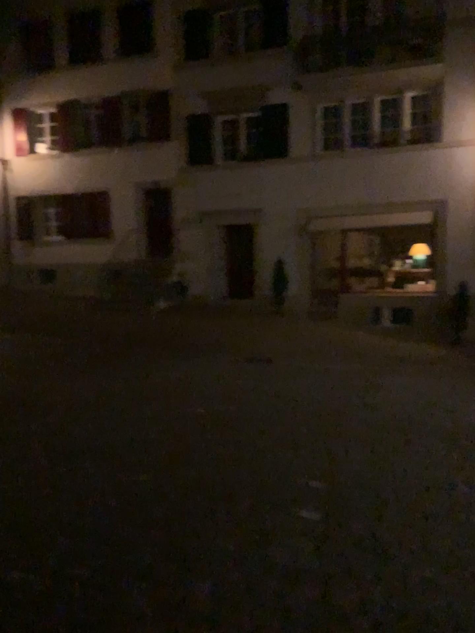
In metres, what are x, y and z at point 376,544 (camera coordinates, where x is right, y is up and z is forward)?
(0.79, -1.33, 3.03)

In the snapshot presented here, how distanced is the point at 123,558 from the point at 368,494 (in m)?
1.75

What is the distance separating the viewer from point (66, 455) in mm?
4035

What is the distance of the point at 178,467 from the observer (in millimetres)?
3971

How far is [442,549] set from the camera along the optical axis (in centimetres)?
302

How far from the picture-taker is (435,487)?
387cm

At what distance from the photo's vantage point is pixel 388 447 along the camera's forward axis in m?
4.61

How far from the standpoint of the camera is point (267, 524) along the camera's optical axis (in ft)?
10.4

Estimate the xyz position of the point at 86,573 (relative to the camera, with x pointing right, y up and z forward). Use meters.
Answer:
(-0.73, -1.29, 2.61)

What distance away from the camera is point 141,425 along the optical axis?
189 inches

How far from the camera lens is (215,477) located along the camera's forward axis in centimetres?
383

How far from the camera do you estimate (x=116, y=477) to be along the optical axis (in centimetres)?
372

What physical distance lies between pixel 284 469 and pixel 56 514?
1.67 m

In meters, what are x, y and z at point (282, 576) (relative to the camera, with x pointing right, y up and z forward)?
(0.23, -1.33, 2.66)
